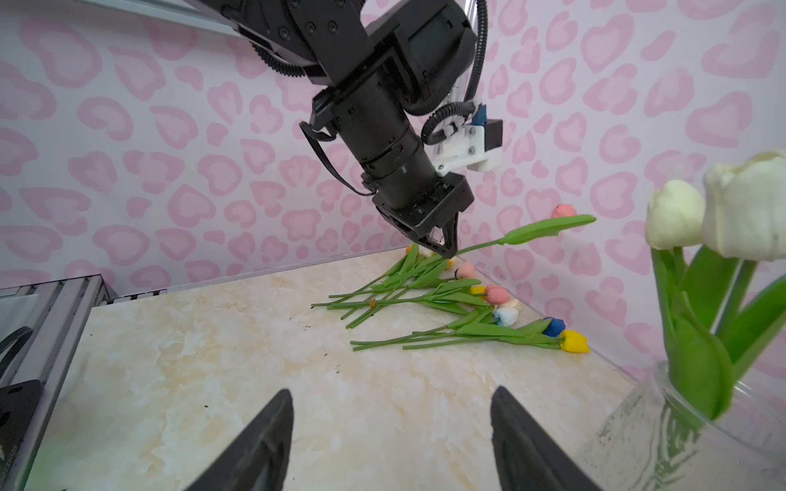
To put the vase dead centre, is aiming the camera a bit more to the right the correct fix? Yes.
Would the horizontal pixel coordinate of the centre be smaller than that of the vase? Yes.
